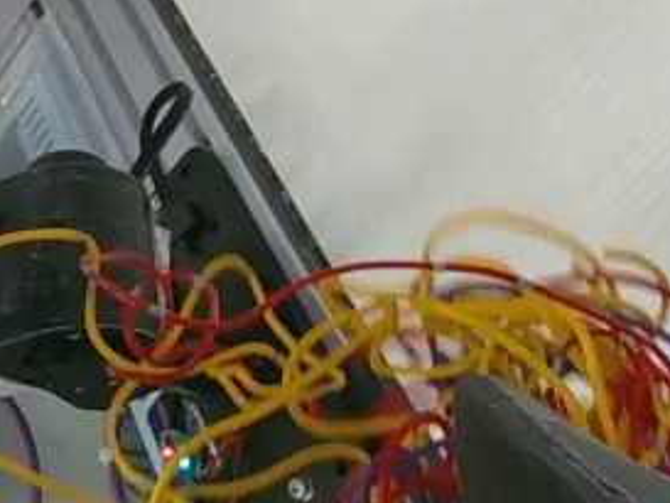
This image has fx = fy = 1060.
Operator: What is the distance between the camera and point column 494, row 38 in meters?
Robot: approximately 0.437 m
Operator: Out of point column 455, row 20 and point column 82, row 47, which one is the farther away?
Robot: point column 82, row 47
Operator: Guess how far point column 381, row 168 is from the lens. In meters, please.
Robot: approximately 0.461 m
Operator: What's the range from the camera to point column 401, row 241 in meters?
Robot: approximately 0.446 m
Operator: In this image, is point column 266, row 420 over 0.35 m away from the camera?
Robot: yes
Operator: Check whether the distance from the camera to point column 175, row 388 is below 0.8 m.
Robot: yes
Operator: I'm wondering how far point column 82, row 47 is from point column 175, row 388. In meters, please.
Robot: approximately 0.273 m
